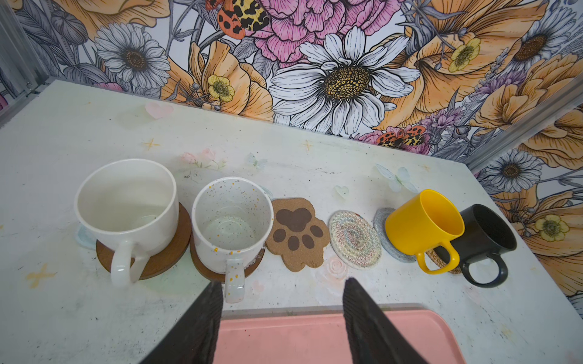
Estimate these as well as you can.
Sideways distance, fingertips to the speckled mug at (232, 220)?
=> 77 millimeters left
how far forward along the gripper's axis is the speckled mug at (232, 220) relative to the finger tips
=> 189 millimeters
